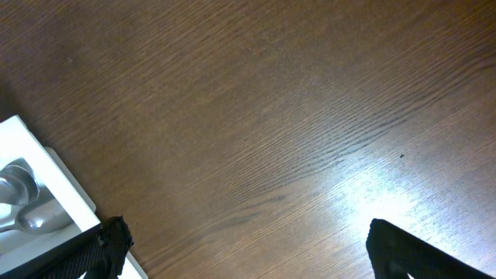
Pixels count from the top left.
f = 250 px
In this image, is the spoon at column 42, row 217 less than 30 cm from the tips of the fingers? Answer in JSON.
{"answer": true}
